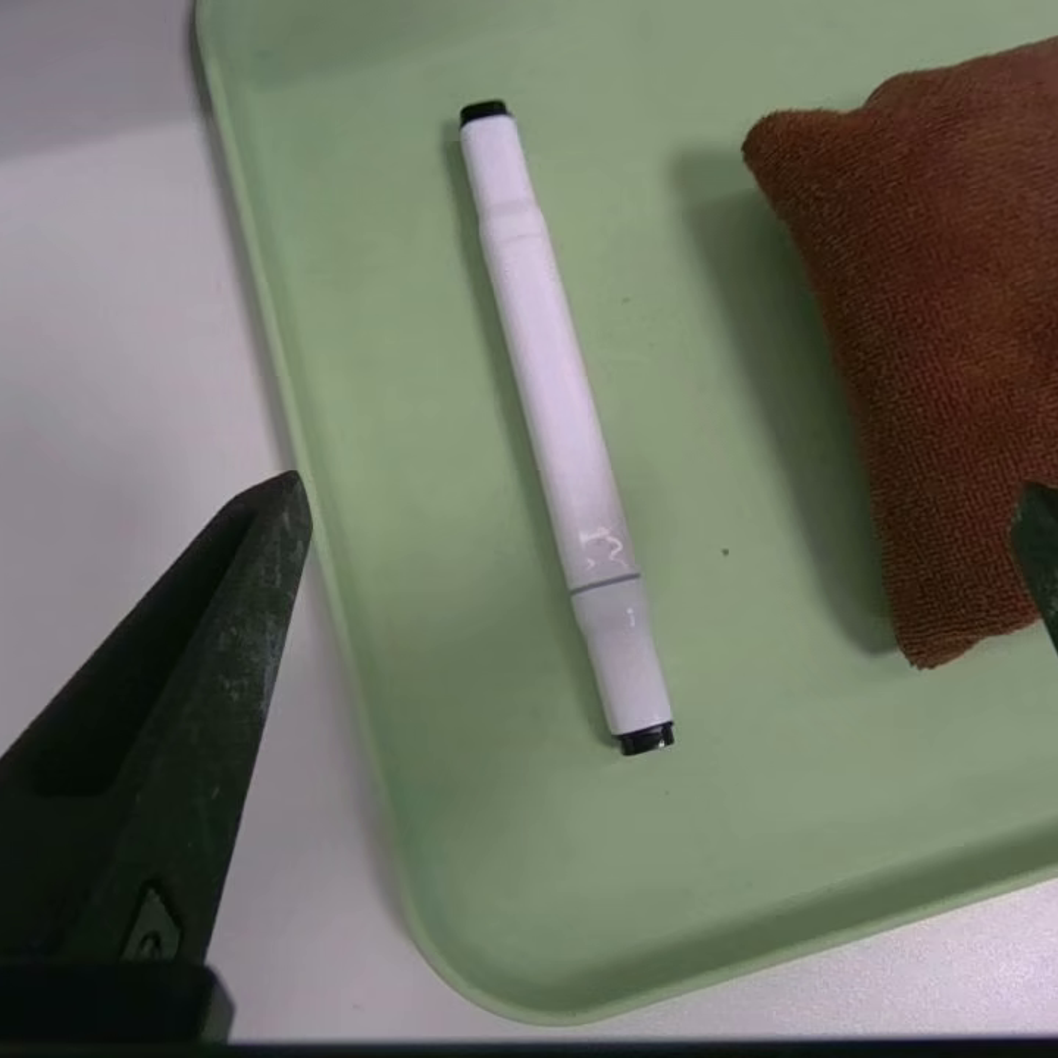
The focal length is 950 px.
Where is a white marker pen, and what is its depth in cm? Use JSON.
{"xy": [566, 428], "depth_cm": 20.6}
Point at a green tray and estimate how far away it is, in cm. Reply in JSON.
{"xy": [351, 485], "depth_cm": 21.5}
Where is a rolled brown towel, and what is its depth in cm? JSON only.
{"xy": [1044, 325], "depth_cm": 17.9}
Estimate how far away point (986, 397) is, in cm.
17.9
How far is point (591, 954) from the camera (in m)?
0.204
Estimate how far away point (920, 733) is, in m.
0.215
